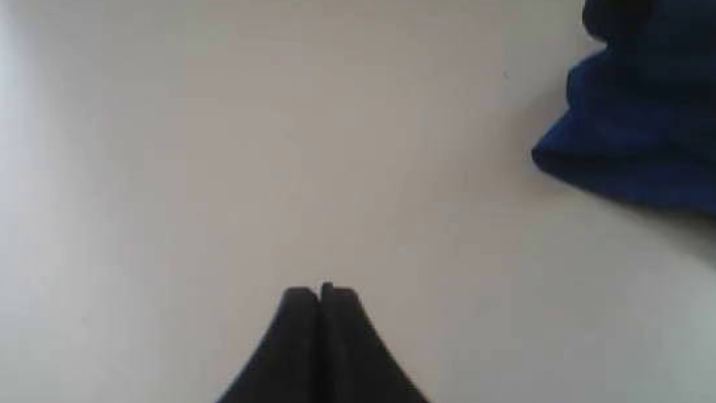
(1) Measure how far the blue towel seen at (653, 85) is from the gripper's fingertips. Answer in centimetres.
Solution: 27.7 cm
